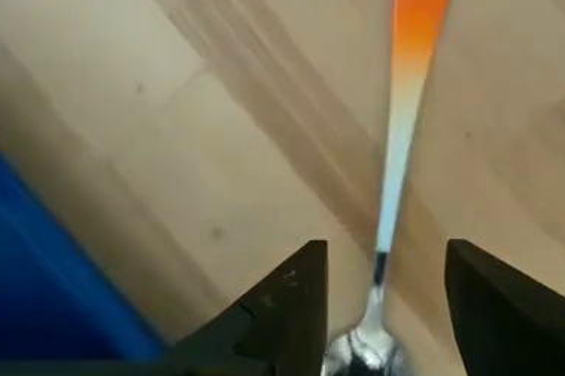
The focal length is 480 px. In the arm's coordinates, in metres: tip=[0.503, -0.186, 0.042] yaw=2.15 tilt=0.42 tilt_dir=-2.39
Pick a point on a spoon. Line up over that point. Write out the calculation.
Spoon: pixel (388, 166)
Spot straight below the gripper: (389, 255)
Error right in the image ≈ -0.001 m
Error up in the image ≈ 0.027 m
Image right, in the arm's axes = (cos(yaw), sin(yaw)) = (cos(2.15), sin(2.15)) = (-0.547, 0.837)
Image up, in the arm's axes = (-sin(yaw), cos(yaw)) = (-0.837, -0.547)
Move = error right × image right + error up × image up = -0.001 × (-0.547, 0.837) + 0.027 × (-0.837, -0.547) = (-0.022, -0.016) m
Goal = tip + move = (0.503, -0.186) + (-0.022, -0.016) = (0.481, -0.202) m
Distance to move = √((-0.022)² + (-0.016)²) = 0.027 m
Lined up already (within 0.02 m)? 0.027 ≥ 0.02, so no
